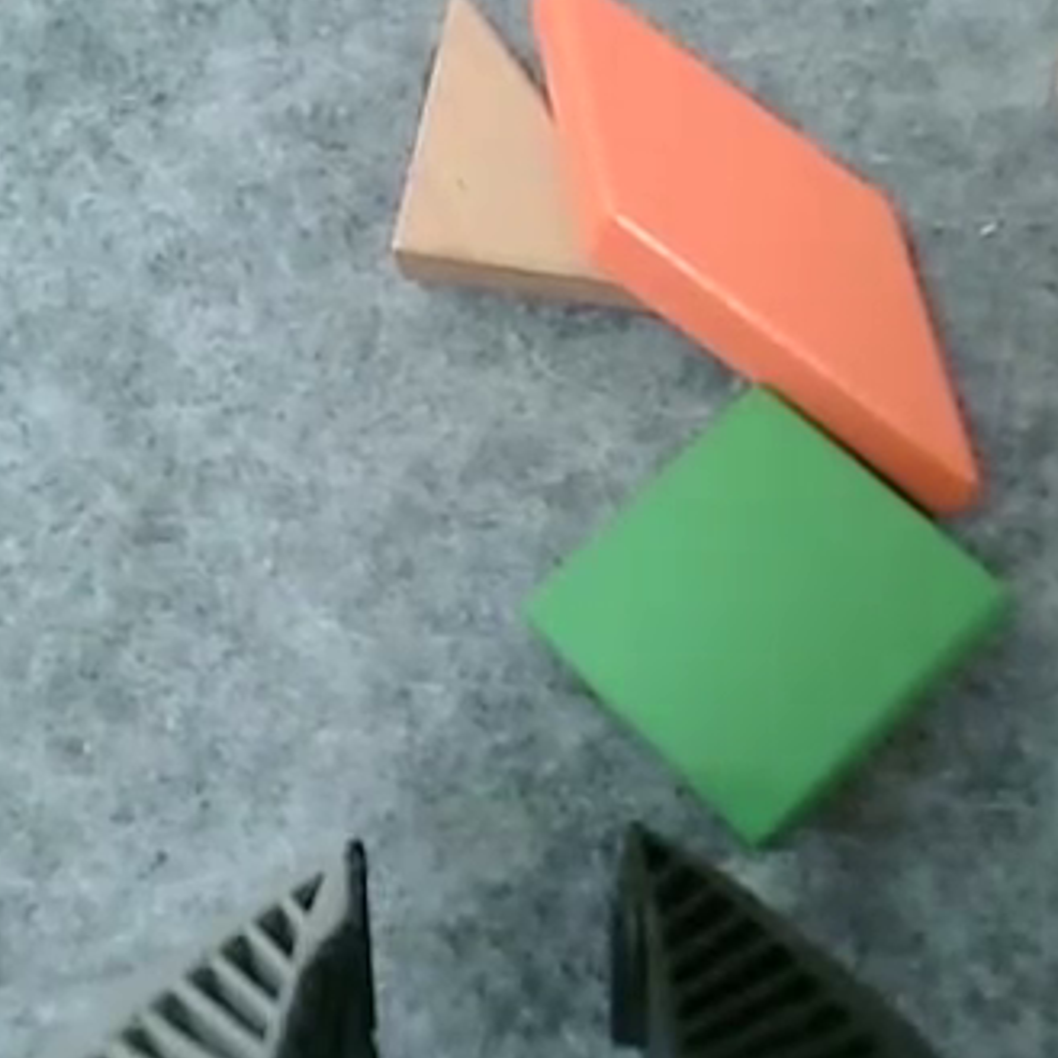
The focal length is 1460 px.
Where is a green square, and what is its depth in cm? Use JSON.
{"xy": [770, 615], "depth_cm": 13.6}
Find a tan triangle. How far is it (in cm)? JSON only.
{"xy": [474, 172], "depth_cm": 15.7}
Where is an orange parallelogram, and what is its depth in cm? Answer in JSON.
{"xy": [747, 233], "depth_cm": 14.7}
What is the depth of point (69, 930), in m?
0.15
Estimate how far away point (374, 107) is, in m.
0.17
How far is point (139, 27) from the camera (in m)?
0.17
